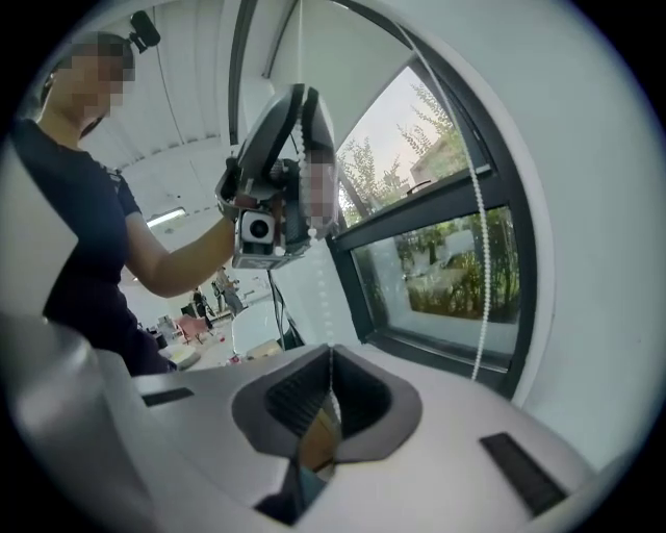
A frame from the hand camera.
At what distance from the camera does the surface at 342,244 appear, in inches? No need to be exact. 31 inches
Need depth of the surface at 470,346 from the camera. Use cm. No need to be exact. 50 centimeters
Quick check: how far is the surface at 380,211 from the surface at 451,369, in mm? 657 millimeters
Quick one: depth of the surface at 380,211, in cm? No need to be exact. 51 centimeters
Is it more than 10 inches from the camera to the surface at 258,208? no
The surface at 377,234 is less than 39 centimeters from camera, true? no
